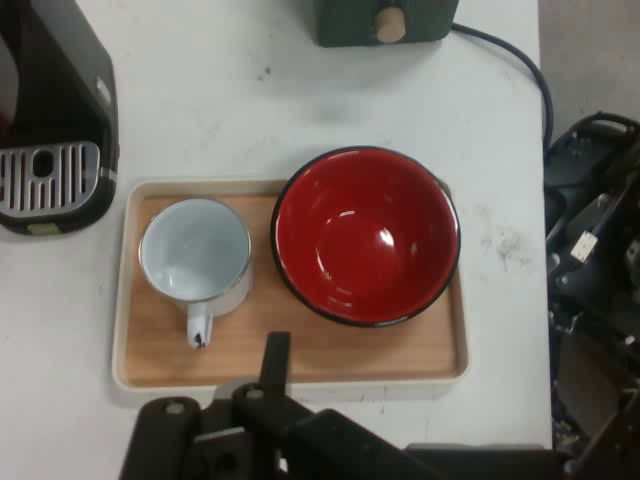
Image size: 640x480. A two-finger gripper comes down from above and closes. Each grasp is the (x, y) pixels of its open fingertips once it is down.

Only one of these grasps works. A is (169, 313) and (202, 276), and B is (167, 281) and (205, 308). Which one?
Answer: A

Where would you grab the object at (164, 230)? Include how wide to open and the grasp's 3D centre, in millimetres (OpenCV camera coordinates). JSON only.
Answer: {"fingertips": [[136, 261], [230, 203]], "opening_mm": 90, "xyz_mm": [-113, -6, 502]}

